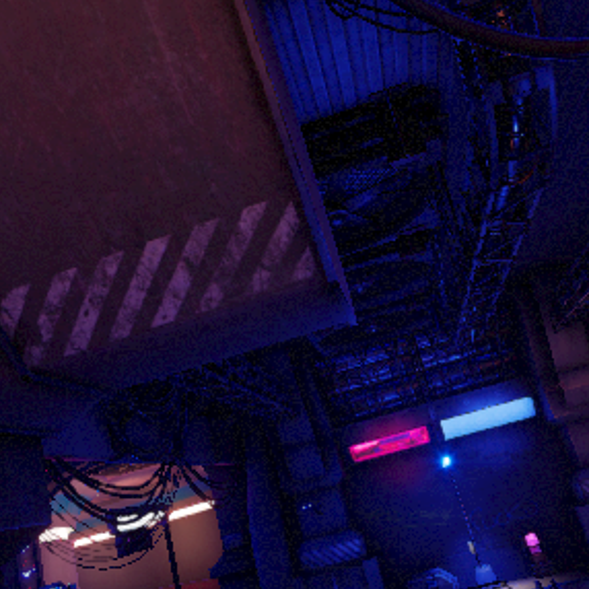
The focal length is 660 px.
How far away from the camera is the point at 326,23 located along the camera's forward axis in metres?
10.5

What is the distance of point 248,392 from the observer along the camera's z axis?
21.4 metres

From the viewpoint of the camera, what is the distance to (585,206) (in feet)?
74.5

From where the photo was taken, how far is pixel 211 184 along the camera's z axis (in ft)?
16.7

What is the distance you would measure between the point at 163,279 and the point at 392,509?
3025 cm

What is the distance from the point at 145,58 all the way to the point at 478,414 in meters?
30.8

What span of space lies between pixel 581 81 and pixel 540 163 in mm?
4422

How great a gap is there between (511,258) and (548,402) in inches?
637

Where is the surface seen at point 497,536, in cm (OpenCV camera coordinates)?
(968, 1159, 3190)

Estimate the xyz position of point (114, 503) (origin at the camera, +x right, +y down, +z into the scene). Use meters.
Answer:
(-19.77, 22.87, 71.84)

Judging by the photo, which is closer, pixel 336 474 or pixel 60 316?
pixel 60 316

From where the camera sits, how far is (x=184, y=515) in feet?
226

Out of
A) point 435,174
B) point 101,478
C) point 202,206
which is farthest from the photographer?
point 101,478

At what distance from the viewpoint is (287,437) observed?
30812 millimetres

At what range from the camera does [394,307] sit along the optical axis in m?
24.4

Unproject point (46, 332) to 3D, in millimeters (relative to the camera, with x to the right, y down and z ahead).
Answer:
(-2148, 330, 5647)

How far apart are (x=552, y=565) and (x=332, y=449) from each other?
1112 centimetres

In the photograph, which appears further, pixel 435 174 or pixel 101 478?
pixel 101 478

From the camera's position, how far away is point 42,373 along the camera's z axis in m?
5.97

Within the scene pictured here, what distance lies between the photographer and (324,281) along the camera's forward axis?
5.56 metres

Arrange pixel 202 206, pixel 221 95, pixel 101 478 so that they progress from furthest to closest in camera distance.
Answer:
pixel 101 478
pixel 202 206
pixel 221 95

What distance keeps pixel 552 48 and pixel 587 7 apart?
23.8 feet
